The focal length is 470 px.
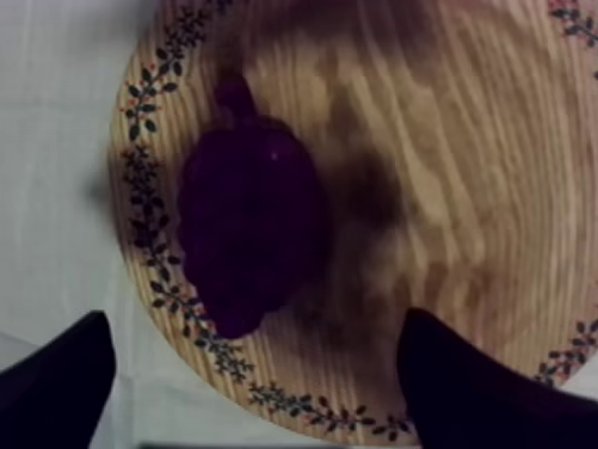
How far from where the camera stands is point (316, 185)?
21.4 cm

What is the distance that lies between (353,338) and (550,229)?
126 millimetres

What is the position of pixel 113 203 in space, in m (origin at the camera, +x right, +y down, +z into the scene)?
(-0.102, -0.012, 0.243)

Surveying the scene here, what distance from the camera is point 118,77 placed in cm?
23.3

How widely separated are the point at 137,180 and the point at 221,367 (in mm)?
117

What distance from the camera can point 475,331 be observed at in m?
0.245

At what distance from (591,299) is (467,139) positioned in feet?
0.393

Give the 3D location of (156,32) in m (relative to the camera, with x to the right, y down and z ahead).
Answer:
(-0.073, -0.100, 0.218)

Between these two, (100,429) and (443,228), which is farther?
(100,429)

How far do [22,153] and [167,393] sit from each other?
0.595 feet

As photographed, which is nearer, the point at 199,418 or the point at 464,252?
the point at 464,252

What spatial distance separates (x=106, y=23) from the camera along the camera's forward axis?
225mm

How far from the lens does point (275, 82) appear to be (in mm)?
224

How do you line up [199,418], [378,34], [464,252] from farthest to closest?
[199,418] > [464,252] > [378,34]

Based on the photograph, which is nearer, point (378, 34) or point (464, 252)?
point (378, 34)

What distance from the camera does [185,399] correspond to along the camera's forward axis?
0.281 m

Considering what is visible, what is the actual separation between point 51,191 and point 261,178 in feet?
0.485

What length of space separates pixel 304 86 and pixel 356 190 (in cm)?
5.8

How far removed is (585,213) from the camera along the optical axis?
219mm

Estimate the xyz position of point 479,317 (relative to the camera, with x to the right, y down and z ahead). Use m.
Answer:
(0.101, 0.052, 0.243)

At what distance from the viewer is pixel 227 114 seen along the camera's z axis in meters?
0.229

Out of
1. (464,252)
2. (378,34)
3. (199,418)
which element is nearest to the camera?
(378,34)

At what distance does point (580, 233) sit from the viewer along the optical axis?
222 millimetres
